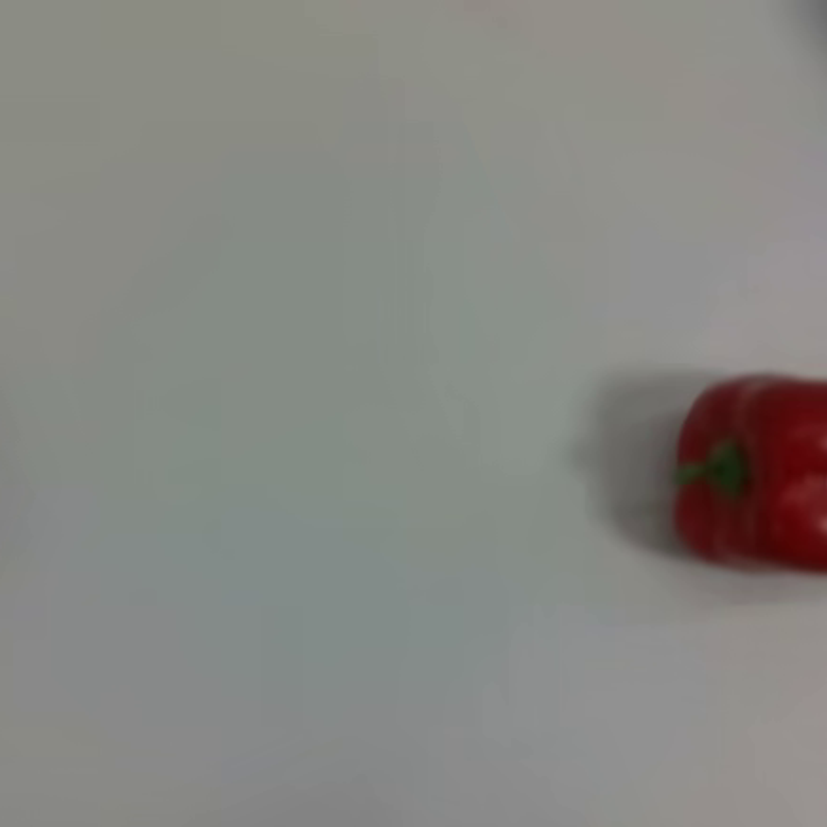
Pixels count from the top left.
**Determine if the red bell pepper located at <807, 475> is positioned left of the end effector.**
no

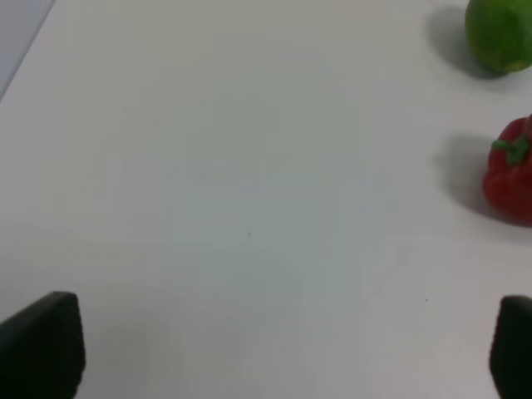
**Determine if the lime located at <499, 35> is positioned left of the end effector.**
no

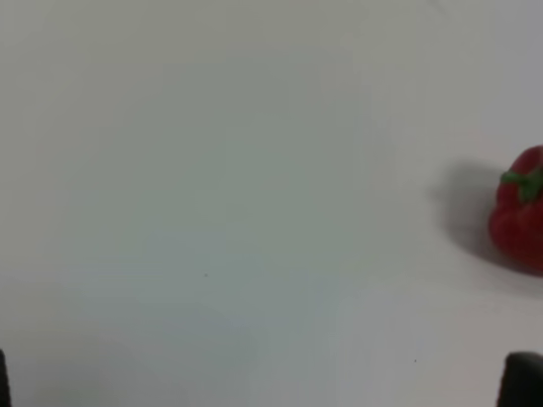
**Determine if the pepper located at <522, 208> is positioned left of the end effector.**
no

